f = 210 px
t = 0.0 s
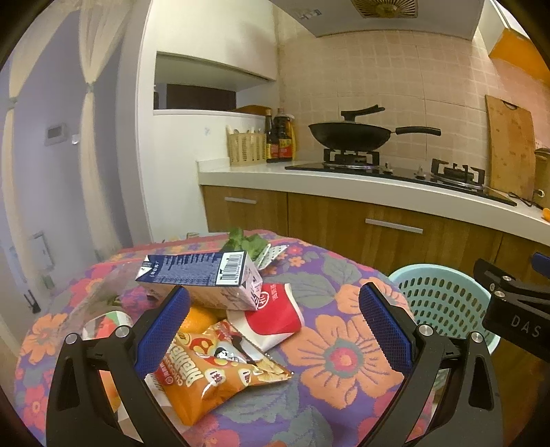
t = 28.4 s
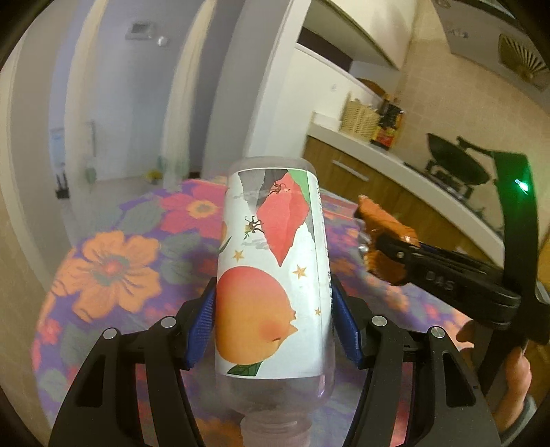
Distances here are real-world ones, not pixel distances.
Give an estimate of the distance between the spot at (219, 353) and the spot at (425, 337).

0.093 meters

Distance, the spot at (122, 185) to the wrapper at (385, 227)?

1.978 meters

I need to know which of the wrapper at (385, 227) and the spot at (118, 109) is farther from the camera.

the spot at (118, 109)

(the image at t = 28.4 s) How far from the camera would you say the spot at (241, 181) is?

0.124 meters

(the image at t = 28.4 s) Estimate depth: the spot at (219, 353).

0.085 meters

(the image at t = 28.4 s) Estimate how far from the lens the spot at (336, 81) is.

0.638 meters

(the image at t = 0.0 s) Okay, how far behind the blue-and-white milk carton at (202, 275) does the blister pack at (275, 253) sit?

0.130 meters

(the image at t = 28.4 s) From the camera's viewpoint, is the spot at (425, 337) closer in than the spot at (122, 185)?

yes

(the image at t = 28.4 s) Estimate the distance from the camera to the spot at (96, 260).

0.160 meters

